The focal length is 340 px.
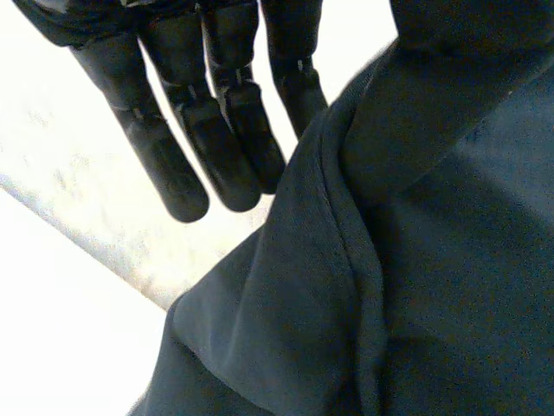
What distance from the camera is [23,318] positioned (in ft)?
1.15

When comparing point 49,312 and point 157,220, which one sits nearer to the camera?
point 49,312

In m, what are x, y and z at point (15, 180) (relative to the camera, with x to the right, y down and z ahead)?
(-0.326, -0.038, 0.418)

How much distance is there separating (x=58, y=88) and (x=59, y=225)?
170mm

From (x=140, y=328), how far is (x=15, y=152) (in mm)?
266

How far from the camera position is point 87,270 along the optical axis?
406 millimetres

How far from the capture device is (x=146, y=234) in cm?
45.4

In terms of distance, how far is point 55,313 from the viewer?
36.4cm

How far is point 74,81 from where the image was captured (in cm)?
42.0

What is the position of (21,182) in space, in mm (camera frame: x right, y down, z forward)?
(-320, -36, 419)

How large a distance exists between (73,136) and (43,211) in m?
0.10

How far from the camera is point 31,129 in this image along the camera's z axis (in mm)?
416

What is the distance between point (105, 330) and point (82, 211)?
0.16 m

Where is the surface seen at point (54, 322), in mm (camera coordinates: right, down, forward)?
(-239, 120, 362)

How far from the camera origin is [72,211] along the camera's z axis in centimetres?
43.4

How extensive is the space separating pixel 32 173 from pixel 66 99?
0.335 ft

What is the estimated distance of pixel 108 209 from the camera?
17.41 inches

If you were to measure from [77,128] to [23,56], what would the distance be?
100 millimetres

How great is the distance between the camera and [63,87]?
16.46 inches
